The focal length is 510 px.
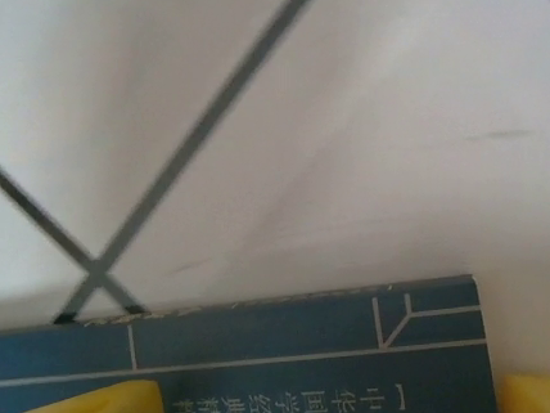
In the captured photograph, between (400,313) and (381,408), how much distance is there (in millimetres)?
18

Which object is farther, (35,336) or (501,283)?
(35,336)

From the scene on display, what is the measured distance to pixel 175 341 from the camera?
3.95 inches

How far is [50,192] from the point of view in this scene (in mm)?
116

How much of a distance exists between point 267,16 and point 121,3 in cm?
3.2

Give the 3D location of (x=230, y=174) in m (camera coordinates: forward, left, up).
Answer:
(0.103, 0.009, 0.006)

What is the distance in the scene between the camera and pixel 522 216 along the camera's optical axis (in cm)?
8.7

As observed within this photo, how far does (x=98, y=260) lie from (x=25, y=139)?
0.105ft

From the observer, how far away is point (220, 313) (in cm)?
9.8

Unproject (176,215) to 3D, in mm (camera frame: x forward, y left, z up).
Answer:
(107, 20, -2)

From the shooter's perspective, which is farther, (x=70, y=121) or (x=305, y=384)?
(x=70, y=121)

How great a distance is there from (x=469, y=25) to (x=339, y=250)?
4.7 centimetres

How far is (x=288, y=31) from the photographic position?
0.321ft

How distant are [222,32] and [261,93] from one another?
1.4 centimetres

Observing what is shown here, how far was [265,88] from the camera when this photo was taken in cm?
10.0

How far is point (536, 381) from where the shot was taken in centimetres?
8.1

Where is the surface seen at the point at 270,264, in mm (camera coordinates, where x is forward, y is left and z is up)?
(102, 1, -12)

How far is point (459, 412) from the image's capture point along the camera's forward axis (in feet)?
0.279

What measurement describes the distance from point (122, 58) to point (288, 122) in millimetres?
39

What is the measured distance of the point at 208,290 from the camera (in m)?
0.106
